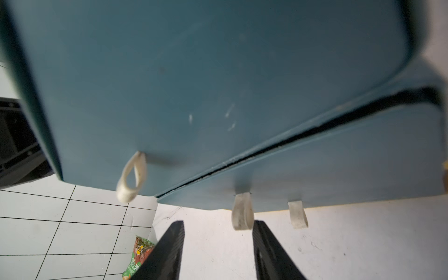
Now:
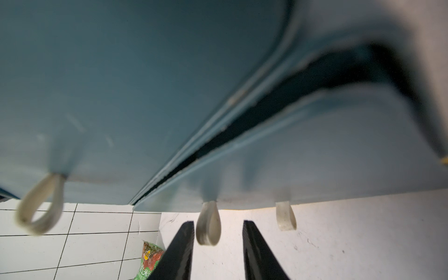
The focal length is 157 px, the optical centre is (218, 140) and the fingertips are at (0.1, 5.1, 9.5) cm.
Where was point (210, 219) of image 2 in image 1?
[246, 207]
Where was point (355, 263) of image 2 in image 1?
[354, 265]
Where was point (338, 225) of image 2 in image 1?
[341, 230]
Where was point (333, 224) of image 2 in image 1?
[336, 229]
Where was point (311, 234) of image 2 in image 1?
[315, 237]
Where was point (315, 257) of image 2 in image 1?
[318, 259]
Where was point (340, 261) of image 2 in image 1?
[341, 262]
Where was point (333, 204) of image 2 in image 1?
[338, 212]
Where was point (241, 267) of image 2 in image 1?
[244, 266]
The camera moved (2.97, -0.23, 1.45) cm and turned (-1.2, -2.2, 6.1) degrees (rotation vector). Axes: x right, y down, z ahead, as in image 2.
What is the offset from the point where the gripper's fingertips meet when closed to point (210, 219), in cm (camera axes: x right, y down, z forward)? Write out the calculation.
Same point in image 1: (246, 207)
Lens distortion: small
With the camera's turn undone = (246, 207) rotated by (1.2, 2.2, -6.1) degrees = (259, 200)
Shift in x = 259 - 210 = 49 px
Pixels from centre = 259 - 218 = 41 px
Depth = (focal length × move right - pixels from centre × move ahead) / shift = (157 × 2.97 - 41 × 1.45) / 49 = (466.29 - 59.45) / 49 = 406.84 / 49 = 8.3 cm
Right of the camera ≈ -0.4 cm
Down from the camera ≈ 3.9 cm
From the fingertips = (right, down, depth) - fingertips = (-0.4, 3.9, 8.3) - (0.1, 5.1, 9.5) = (-0.5, -1.2, -1.2) cm
Is that point where the fingertips would close? maybe
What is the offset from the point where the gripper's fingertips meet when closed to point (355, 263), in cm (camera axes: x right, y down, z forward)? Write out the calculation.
Same point in image 1: (354, 265)
Lens distortion: small
With the camera's turn undone = (354, 265) rotated by (1.2, 2.2, -6.1) degrees = (375, 248)
Shift in x = 375 - 355 = 20 px
Pixels from centre = 375 - 218 = 157 px
Depth = (focal length × move right - pixels from centre × move ahead) / shift = (157 × 2.97 - 157 × 1.45) / 20 = (466.29 - 227.65) / 20 = 238.64 / 20 = 11.9 cm
Right of the camera ≈ 10.4 cm
Down from the camera ≈ 8.8 cm
From the fingertips = (right, down, depth) - fingertips = (10.4, 8.8, 11.9) - (0.1, 5.1, 9.5) = (10.3, 3.7, 2.4) cm
Is that point where the fingertips would close? no
